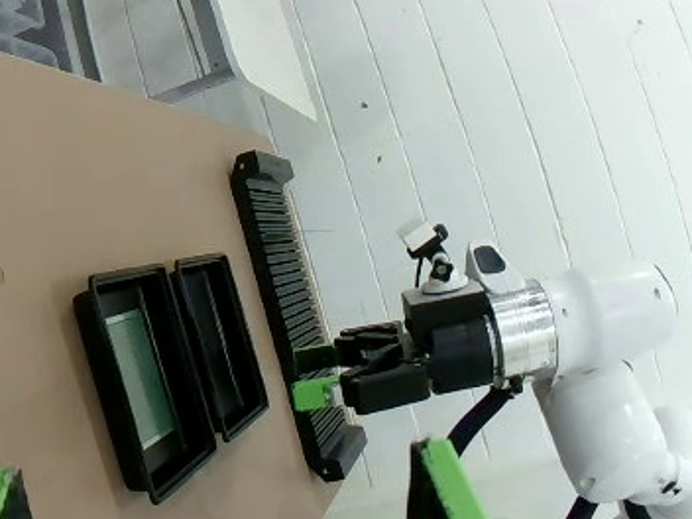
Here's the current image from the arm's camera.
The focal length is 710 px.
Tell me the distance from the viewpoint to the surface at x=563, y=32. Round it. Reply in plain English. The surface at x=563, y=32 sits about 6 feet away.
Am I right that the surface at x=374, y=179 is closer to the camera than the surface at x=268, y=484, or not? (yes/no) no
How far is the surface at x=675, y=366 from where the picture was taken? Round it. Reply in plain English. Its depth is about 6 feet.
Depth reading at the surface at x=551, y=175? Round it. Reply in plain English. 7 feet, roughly.
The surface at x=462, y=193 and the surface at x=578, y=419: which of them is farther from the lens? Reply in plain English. The surface at x=462, y=193 is more distant.
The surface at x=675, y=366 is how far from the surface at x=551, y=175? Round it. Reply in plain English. Somewhere around 2 feet.
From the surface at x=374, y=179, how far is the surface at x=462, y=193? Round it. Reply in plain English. The distance is about 1 foot.
